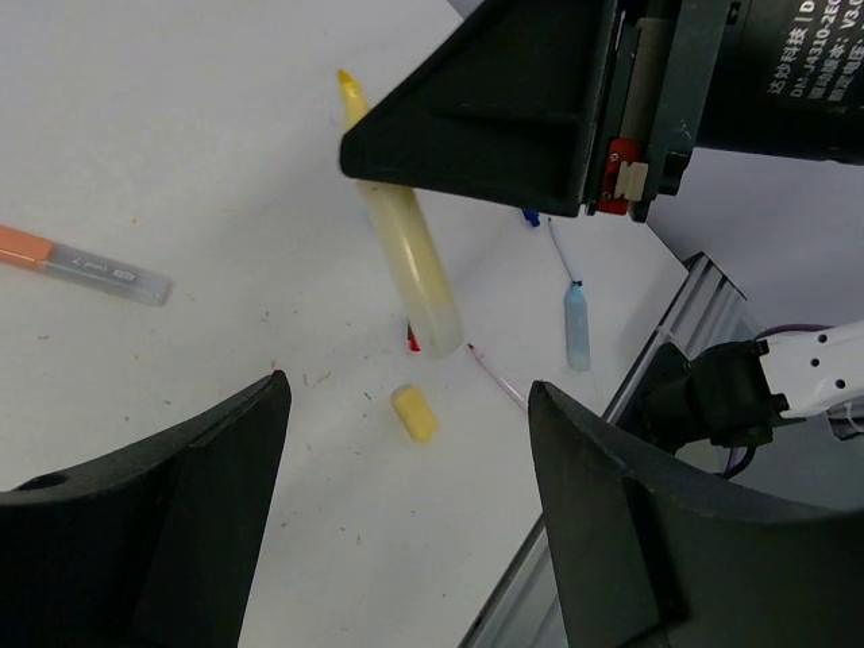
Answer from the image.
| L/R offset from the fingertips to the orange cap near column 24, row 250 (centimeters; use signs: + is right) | -26.2 |
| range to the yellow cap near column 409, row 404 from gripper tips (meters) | 0.293 |
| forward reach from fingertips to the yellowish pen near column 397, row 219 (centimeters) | 6.0 |
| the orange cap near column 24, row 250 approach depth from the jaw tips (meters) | 0.172 |
